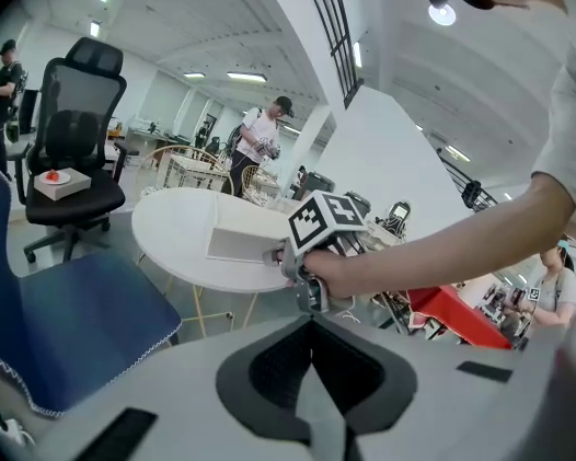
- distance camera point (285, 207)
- 1.12 metres
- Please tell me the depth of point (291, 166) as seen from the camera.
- 3.12 metres
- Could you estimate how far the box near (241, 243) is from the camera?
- 0.31 metres
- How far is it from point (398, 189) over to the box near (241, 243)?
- 3.82 metres
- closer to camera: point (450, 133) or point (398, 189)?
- point (398, 189)
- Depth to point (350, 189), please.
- 3.48 metres
